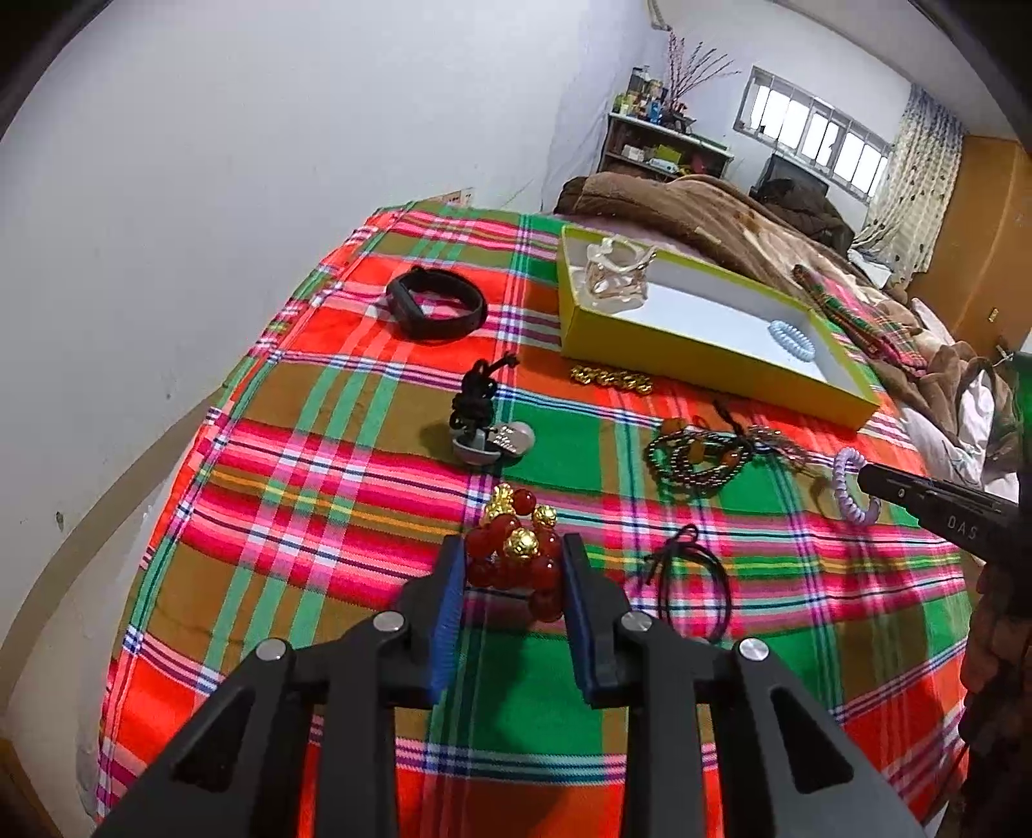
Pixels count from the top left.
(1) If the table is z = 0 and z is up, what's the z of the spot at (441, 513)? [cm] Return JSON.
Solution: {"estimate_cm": 0.0}
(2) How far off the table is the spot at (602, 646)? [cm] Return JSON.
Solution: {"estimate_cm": 5.7}
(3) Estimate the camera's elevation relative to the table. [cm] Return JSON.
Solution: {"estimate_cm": 13.3}
